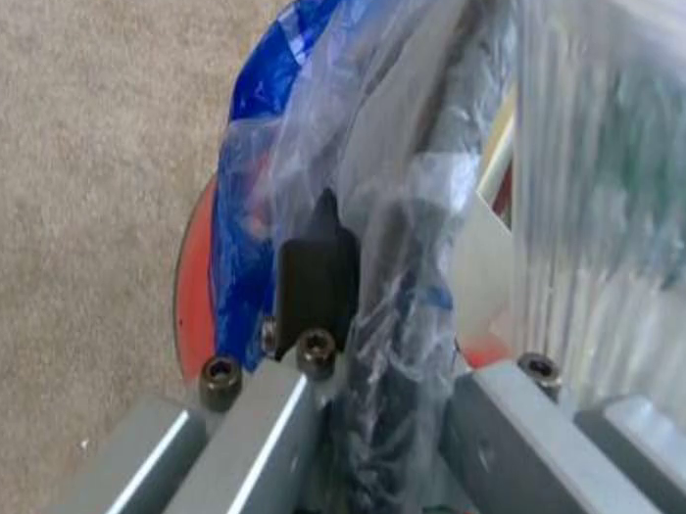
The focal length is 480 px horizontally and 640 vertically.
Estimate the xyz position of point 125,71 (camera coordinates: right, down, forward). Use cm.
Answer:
(-23.4, -15.0, 49.0)

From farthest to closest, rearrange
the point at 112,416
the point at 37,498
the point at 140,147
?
the point at 140,147
the point at 112,416
the point at 37,498

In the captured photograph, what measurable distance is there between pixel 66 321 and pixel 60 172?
10.9 cm

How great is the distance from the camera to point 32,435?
362mm

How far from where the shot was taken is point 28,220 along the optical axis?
15.72 inches

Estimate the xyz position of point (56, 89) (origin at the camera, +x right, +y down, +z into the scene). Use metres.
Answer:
(-0.283, -0.124, 0.443)

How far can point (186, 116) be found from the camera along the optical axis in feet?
1.69

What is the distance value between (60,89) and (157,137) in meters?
0.10

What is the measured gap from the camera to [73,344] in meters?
0.40

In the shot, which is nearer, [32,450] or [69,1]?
[32,450]

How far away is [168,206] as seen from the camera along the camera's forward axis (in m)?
0.48

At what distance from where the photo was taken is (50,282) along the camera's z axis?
15.60 inches

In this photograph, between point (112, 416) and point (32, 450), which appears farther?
point (112, 416)

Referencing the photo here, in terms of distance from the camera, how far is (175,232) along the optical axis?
1.550 feet

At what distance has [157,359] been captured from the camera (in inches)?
16.93

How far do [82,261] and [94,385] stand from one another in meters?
0.09

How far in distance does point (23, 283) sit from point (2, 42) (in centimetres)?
18.7

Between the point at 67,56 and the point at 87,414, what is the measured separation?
27.1 cm

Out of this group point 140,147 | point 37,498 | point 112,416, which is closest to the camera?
point 37,498

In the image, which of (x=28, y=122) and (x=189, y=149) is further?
(x=189, y=149)

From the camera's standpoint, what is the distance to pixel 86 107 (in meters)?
0.46

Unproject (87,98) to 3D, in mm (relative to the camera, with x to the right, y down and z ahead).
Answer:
(-259, -121, 458)

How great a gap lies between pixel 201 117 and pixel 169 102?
37mm
